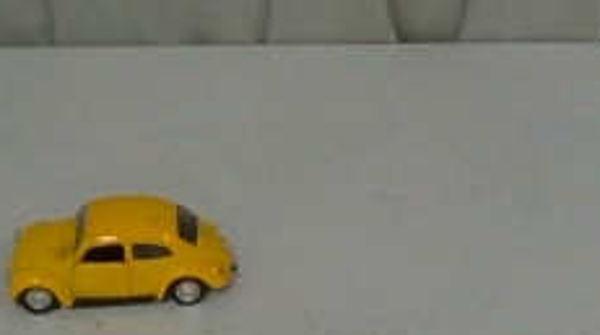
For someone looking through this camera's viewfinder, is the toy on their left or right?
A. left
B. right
A
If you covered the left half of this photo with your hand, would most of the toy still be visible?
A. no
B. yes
A
